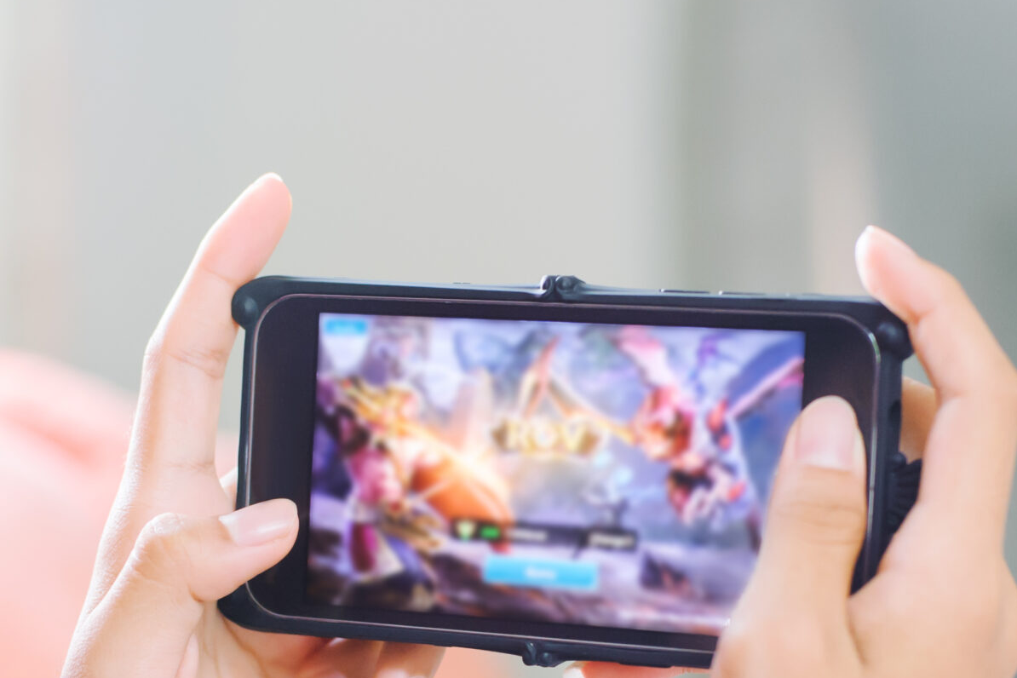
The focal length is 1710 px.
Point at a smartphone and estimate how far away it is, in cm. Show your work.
Pixel: (541, 459)
Edges: (239, 479), (900, 433)
Apparent span = √((900 − 239)² + (479 − 433)²) = 663 px
Actual span ≈ 14.3 cm
Depth = focal length × actual span / apparent span = 1710 × 14.3 / 663 = 36.9 cm
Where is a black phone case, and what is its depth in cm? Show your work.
Pixel: (573, 289)
Edges: (239, 491), (900, 420)
Apparent span = √((900 − 239)² + (491 − 420)²) = 665 px
Actual span ≈ 13.5 cm
Depth = focal length × actual span / apparent span = 1710 × 13.5 / 665 = 34.7 cm
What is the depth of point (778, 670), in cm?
31.8
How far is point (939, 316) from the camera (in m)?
0.333
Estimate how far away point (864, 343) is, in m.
0.344
